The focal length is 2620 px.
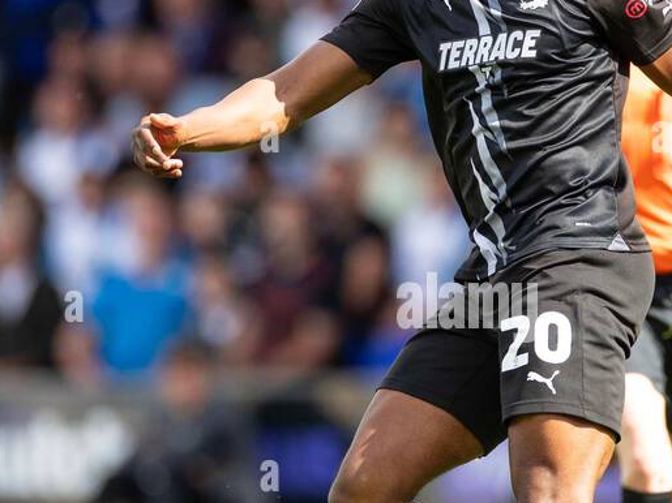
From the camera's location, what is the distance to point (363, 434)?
7.28 meters

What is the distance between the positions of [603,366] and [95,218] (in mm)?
12592

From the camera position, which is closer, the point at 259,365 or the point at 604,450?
the point at 604,450

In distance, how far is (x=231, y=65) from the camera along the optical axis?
2038 cm

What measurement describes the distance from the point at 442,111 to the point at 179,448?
10.9 metres

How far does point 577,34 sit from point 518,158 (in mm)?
372

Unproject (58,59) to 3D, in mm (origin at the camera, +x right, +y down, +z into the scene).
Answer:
(-2159, -1494, 20643)

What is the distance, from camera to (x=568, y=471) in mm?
6912

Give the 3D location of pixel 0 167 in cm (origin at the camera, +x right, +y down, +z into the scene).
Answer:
(-259, -65, 2050)

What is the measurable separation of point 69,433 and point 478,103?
36.8 feet

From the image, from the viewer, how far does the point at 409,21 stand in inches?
289

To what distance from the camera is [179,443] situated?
58.9 feet

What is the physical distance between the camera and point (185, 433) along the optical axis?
17973 millimetres

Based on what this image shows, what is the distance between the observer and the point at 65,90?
66.6 feet

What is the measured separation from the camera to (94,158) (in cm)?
1989

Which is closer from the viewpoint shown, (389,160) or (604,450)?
(604,450)

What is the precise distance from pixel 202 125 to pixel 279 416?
10.8 metres

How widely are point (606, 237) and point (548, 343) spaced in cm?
40

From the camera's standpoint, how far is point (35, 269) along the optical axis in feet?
62.9

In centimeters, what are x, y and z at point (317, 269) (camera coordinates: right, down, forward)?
(-13, 13, 1873)
